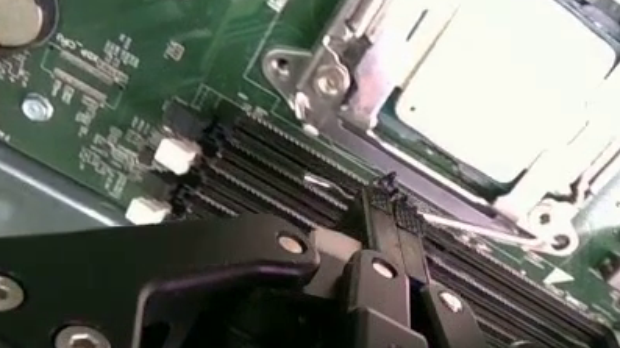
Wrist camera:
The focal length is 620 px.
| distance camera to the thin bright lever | 7.1 inches |
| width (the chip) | 1.7 inches |
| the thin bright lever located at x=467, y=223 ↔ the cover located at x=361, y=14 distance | 2.6 inches |
